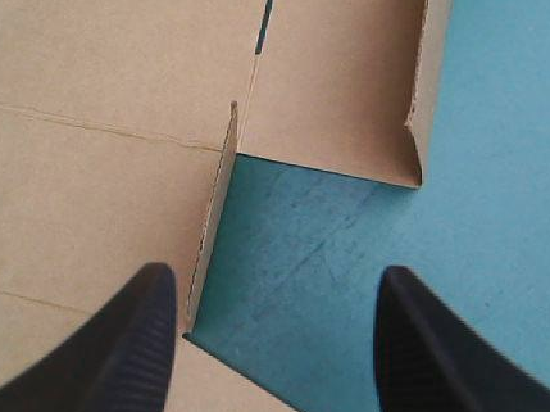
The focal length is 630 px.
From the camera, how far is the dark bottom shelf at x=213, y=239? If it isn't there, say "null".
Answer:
null
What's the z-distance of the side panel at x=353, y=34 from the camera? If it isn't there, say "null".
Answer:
0.362 m
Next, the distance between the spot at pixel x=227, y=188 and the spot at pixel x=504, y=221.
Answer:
0.148 m
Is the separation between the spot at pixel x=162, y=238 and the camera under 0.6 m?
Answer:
Yes
